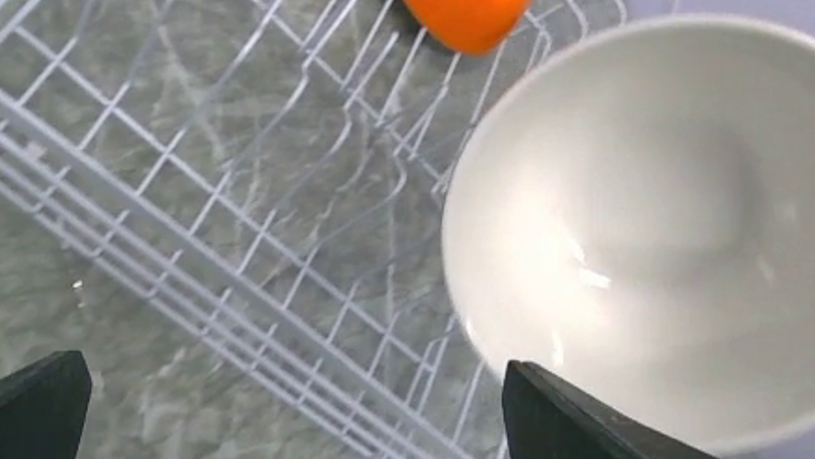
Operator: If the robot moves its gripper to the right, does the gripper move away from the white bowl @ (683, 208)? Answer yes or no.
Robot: no
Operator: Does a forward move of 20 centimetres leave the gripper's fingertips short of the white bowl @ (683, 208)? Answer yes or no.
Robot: no
